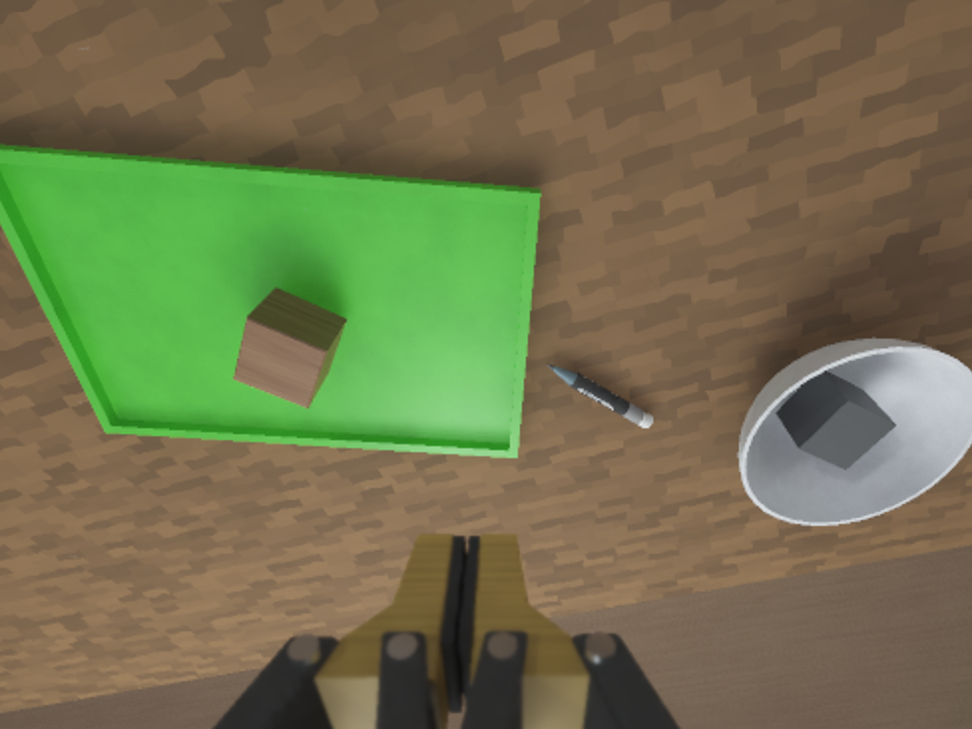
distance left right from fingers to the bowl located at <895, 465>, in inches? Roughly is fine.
11 in right
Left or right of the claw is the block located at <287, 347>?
left
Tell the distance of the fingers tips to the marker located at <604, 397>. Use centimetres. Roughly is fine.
28 cm
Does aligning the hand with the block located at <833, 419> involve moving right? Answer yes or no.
yes
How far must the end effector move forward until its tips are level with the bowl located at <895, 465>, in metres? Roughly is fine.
0.23 m
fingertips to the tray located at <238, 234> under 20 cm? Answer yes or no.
no
